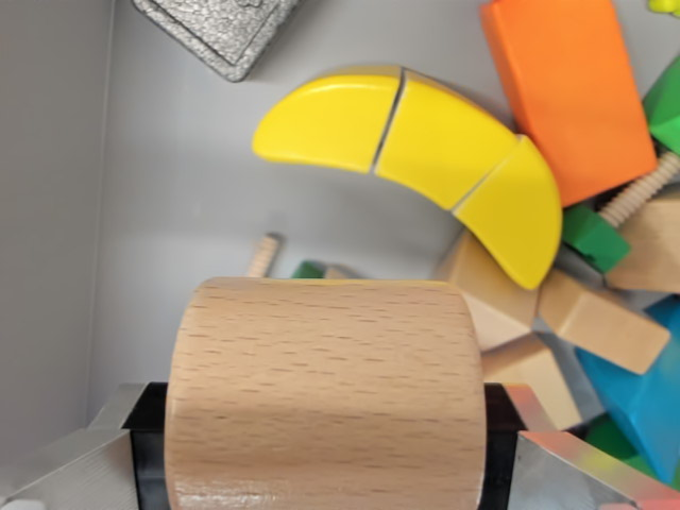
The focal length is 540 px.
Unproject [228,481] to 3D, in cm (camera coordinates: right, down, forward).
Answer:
(-2.0, 3.7, 8.9)

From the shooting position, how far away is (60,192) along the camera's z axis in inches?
8.09

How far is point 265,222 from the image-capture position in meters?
0.26

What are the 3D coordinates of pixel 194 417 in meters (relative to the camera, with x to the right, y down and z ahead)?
(-0.025, 0.026, 0.088)

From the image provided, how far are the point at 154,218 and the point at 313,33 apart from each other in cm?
11.1

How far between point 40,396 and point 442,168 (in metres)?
0.19

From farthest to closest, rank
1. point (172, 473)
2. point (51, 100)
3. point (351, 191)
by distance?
point (351, 191) → point (51, 100) → point (172, 473)

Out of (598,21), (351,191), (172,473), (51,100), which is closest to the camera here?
(172,473)

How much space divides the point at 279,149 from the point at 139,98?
0.07 meters

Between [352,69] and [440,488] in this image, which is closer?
[440,488]

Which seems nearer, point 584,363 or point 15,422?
point 15,422

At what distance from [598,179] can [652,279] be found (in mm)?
59

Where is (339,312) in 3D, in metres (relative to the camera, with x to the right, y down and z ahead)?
(-0.001, 0.010, 0.099)

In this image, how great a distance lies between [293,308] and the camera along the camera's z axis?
3.90 inches

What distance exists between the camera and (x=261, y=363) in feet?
0.30

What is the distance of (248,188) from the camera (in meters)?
0.25

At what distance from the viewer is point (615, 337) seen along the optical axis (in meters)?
0.23

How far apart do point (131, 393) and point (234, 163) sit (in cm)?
15.5

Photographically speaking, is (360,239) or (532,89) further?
(360,239)

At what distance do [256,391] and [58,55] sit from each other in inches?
6.27

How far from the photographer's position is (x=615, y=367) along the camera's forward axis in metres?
0.25

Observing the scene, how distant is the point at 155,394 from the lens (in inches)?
4.30

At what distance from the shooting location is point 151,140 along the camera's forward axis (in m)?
0.24
